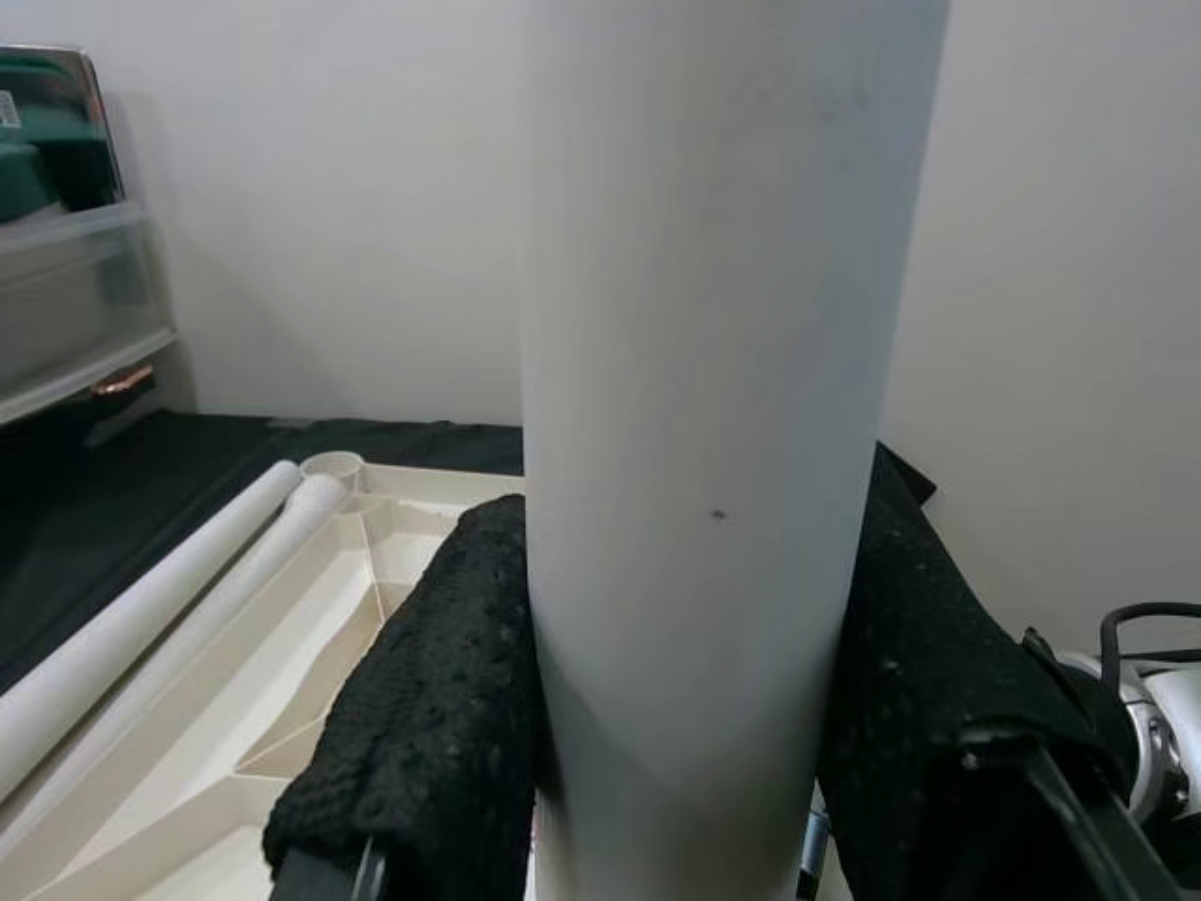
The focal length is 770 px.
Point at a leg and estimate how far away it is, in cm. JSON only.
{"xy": [715, 470], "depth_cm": 5.7}
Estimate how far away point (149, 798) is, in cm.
37.2
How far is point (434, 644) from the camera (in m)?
0.062
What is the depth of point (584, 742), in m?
0.070
